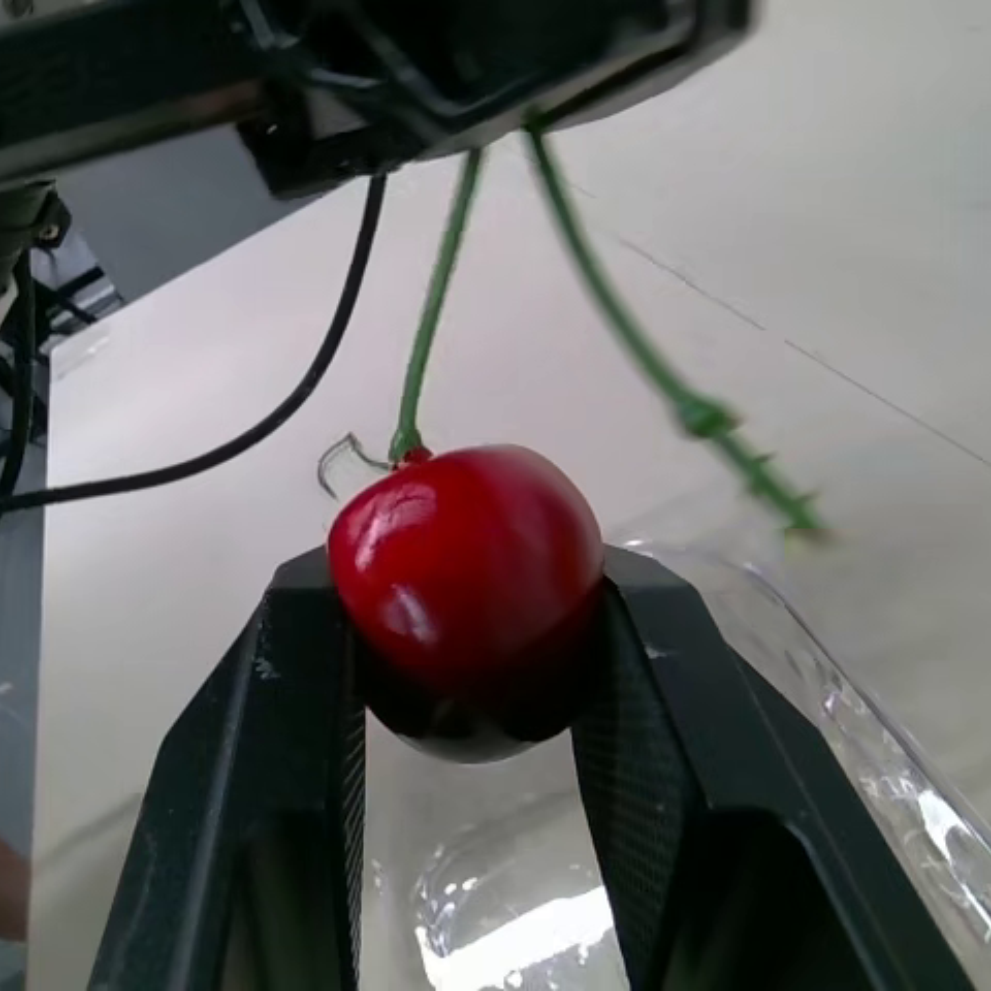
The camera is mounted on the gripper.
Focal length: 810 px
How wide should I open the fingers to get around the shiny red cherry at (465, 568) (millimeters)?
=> 24 millimeters wide.
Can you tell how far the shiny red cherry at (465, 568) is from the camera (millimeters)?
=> The shiny red cherry at (465, 568) sits about 72 millimeters away.
